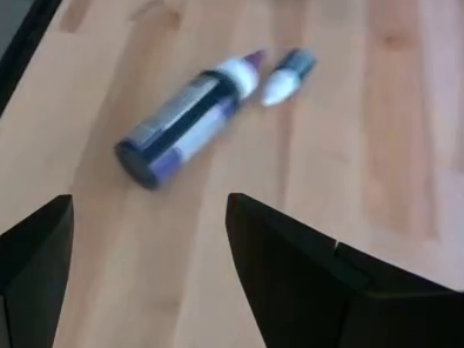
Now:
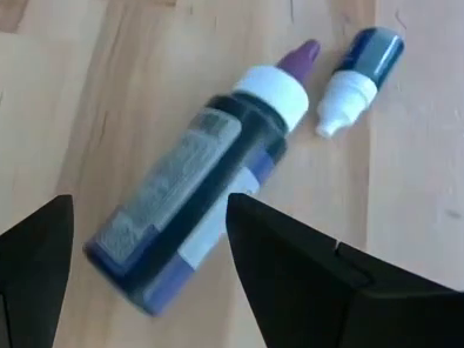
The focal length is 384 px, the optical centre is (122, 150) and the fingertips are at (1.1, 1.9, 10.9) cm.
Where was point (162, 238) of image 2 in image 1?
[167, 134]
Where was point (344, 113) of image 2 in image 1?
[279, 93]
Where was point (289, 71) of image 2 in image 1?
[248, 62]
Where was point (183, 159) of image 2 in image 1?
[182, 97]
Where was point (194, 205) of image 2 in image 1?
[187, 120]
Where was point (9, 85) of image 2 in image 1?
[68, 63]
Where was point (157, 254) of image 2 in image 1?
[163, 142]
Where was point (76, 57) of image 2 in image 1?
[112, 51]
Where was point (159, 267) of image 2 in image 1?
[163, 150]
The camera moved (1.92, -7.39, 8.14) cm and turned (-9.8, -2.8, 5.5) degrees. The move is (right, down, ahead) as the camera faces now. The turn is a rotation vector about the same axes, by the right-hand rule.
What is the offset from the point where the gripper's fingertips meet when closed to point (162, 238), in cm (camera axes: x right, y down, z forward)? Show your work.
Same point in image 1: (167, 134)
Lens distortion: small
Without the rotation = (167, 134) rotated by (9.8, 2.8, -5.5) degrees = (182, 61)
Shift in y = 61 - 238 = -177 px
Pixels from centre = 61 - 150 = -89 px
Depth = (focal length * move down - pixels from centre * move ahead) / shift = (384 * (-7.39) - (-89) * 8.14) / (-177) = (-2837.76 - (-724.46)) / (-177) = -2113.3 / (-177) = 11.9 cm
Right of the camera = (x - centre x) * depth / focal length = (162 - 122) * 11.9 / 384 = 1.2 cm
Down from the camera = (y - centre y) * depth / focal length = (238 - 150) * 11.9 / 384 = 2.7 cm
Offset = (right, down, depth) - fingertips = (1.2, 2.7, 11.9) - (1.1, 1.9, 10.9) = (0.1, 0.8, 1.0) cm
Between the fingers? maybe
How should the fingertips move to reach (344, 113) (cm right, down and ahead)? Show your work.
Same point in image 1: (279, 93)
Lens distortion: small
Without the rotation = (279, 93) rotated by (9.8, 2.8, -5.5) degrees = (299, 4)
Shift in y = 4 - 113 = -109 px
Pixels from centre = 4 - 150 = -146 px
Depth = (focal length * move down - pixels from centre * move ahead) / shift = (384 * (-7.39) - (-146) * 8.14) / (-109) = (-2837.76 - (-1188.44)) / (-109) = -1649.32 / (-109) = 15.1 cm
Right of the camera: about 8.9 cm
Down from the camera: about -1.5 cm
Offset = (right, down, depth) - fingertips = (8.9, -1.5, 15.1) - (1.1, 1.9, 10.9) = (7.8, -3.4, 4.2) cm
Between the fingers? no
